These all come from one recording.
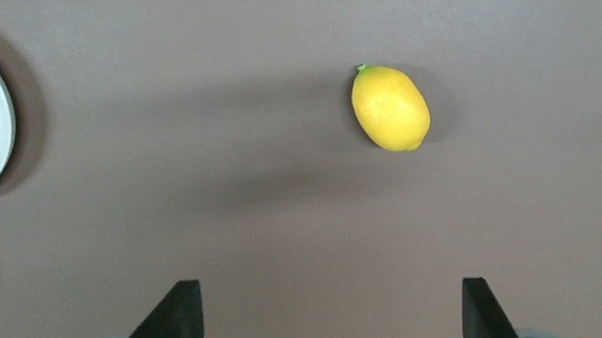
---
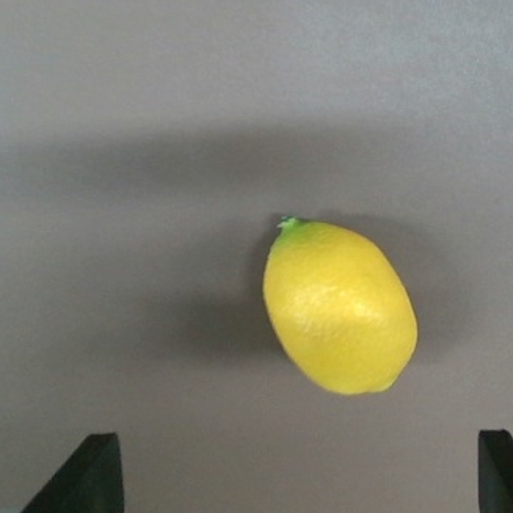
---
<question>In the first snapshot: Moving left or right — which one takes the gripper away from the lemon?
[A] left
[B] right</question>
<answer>A</answer>
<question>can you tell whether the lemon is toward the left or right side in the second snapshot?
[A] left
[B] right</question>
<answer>B</answer>
